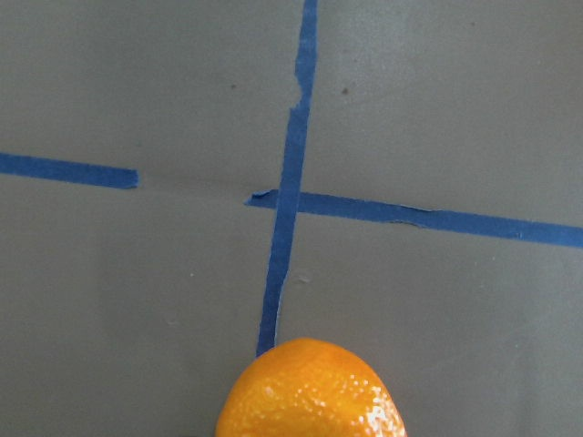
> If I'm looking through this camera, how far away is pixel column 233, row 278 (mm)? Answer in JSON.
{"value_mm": 200}
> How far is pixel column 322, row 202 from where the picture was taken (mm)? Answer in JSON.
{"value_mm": 204}
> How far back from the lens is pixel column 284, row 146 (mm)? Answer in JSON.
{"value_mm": 206}
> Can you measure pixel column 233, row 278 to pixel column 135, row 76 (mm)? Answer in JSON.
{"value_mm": 110}
